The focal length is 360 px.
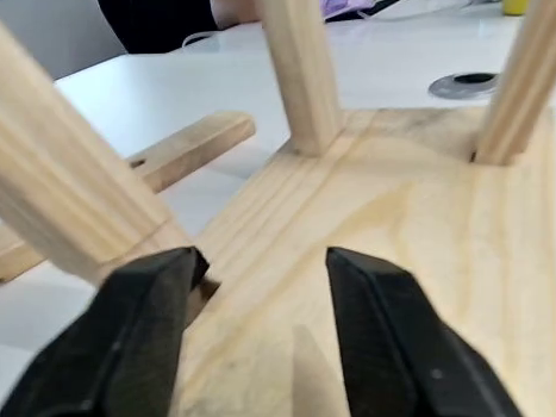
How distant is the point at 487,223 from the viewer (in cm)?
15.8

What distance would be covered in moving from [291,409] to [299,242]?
7.8 centimetres

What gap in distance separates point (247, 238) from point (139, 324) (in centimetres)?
11.5

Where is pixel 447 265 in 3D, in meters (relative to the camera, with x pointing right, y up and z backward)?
(0.063, -0.022, -0.140)

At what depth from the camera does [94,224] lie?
0.359 ft

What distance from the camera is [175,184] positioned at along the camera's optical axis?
0.263m

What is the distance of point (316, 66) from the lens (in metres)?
0.209

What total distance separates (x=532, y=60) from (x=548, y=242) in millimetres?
79

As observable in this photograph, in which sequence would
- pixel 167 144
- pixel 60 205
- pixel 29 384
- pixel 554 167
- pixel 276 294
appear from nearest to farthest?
1. pixel 29 384
2. pixel 60 205
3. pixel 276 294
4. pixel 554 167
5. pixel 167 144

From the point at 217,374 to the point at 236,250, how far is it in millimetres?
65

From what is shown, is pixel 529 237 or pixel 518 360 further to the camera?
pixel 529 237

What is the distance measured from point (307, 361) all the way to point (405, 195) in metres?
0.103

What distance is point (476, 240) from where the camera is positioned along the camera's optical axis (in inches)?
5.91

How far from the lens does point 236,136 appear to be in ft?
0.984

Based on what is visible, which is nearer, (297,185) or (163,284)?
(163,284)

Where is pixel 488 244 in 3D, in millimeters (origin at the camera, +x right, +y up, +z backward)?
(81, -15, -147)

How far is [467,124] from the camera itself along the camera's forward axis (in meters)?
0.232

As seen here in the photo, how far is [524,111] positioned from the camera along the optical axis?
17.8 cm

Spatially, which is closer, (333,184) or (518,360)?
(518,360)

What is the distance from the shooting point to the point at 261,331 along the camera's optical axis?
0.408 feet

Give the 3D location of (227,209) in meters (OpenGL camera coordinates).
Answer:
(-0.028, 0.000, -0.204)

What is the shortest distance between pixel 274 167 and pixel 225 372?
0.485 feet

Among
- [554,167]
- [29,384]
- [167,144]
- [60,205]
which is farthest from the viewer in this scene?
[167,144]
